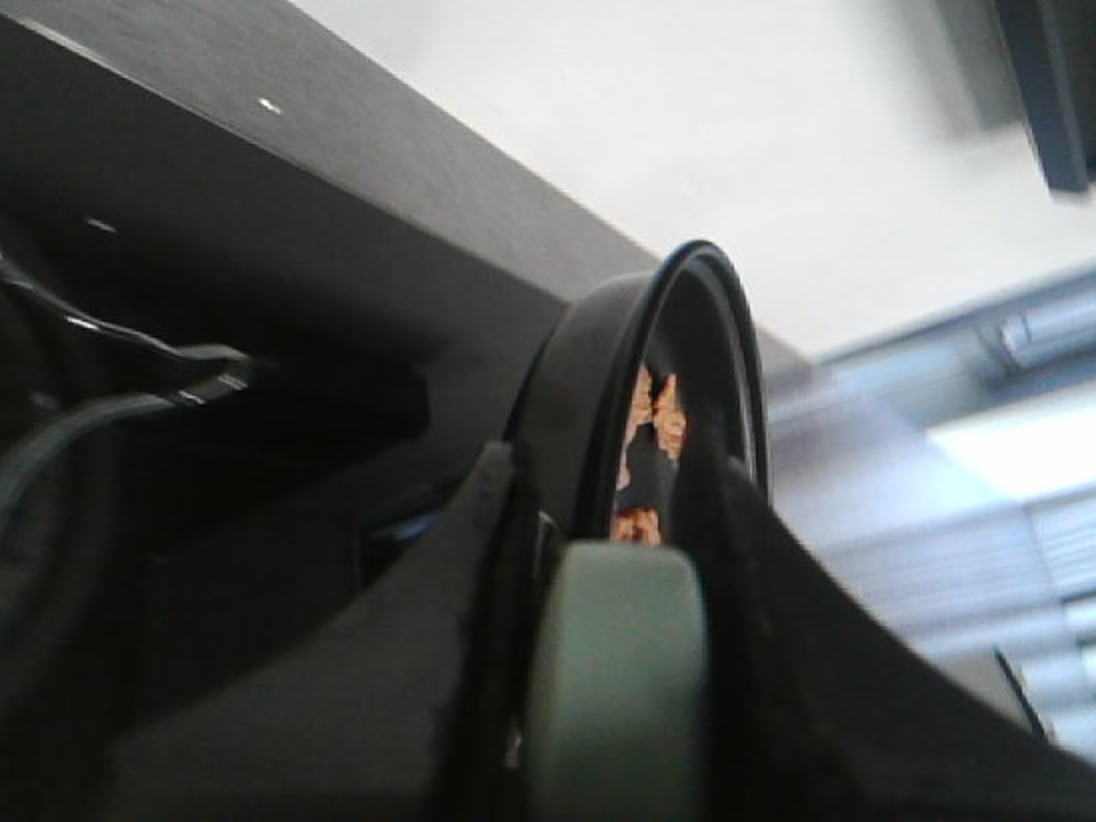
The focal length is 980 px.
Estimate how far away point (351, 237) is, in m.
0.471
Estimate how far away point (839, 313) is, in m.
1.035
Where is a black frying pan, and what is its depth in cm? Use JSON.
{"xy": [577, 363], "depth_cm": 15.8}
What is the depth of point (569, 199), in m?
0.721
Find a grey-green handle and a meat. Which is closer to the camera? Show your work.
Grey-green handle: at (615, 683), depth ~ 8.5 cm
Meat: at (669, 413), depth ~ 23.0 cm
Comparison: 8.5 < 23.0
Closer to the camera: grey-green handle
